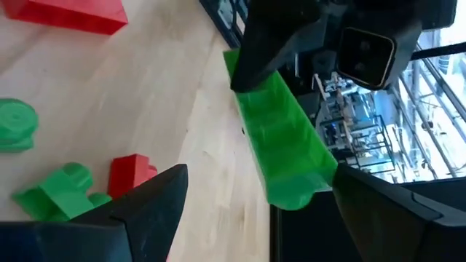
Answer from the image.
- the green block at pixel x=296, y=162 camera range: 11 centimetres
- the green block at pixel x=296, y=162 lateral side: Right
